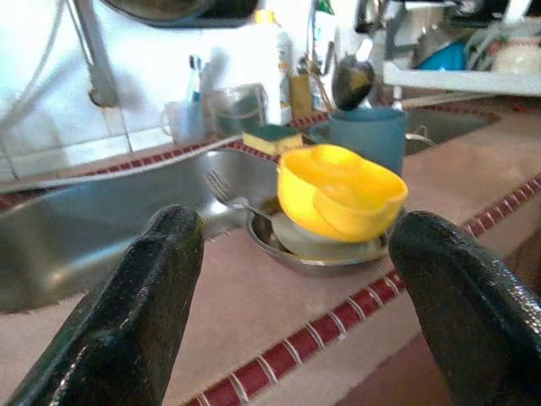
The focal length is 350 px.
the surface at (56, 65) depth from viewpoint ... 22 inches
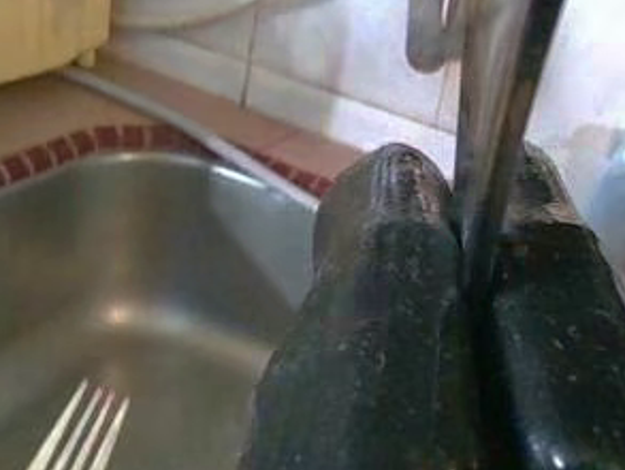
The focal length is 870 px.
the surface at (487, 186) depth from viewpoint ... 3 inches
